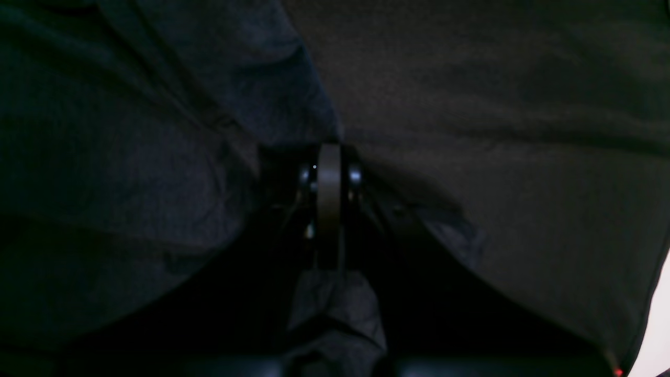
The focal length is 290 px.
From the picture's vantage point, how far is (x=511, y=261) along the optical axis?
0.229 meters

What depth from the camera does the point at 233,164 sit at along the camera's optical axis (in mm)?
177

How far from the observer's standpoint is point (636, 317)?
270 millimetres

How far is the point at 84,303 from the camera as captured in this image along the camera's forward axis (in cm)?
18.6

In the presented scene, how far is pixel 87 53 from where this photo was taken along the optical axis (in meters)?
0.152

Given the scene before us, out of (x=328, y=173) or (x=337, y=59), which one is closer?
(x=328, y=173)

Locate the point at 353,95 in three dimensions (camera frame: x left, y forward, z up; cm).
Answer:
(-1.1, 17.8, 5.8)

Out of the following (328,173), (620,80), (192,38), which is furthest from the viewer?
(620,80)

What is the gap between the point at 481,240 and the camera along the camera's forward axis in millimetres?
219

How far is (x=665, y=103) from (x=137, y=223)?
391mm

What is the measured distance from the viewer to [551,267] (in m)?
0.238

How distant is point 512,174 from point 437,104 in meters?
0.080

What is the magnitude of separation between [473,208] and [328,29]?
15.8 centimetres

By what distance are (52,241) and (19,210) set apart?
25 millimetres

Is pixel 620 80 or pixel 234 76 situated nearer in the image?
pixel 234 76

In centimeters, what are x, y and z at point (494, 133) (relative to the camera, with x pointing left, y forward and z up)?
(-11.1, 20.0, 3.9)

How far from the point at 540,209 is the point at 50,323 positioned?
0.356m

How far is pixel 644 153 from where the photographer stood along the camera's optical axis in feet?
0.738

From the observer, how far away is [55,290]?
0.181 m

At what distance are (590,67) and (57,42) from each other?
32.9 centimetres

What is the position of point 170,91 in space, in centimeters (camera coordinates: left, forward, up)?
(9.2, 15.9, 5.4)

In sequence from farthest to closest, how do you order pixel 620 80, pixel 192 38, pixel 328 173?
pixel 620 80
pixel 192 38
pixel 328 173

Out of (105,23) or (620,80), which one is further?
(620,80)
